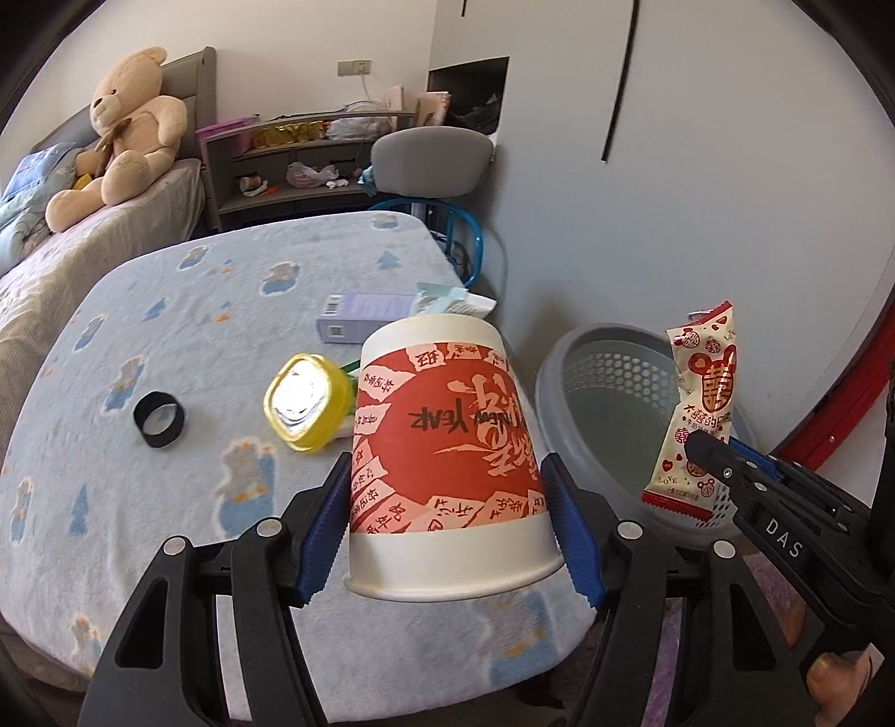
Prompt: 5.1 inches of clearance, enough for the upside-down paper cup?
A: No
B: Yes
Response: B

Prompt: closer one? the upside-down paper cup / the bench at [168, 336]
A: the upside-down paper cup
B: the bench
Response: A

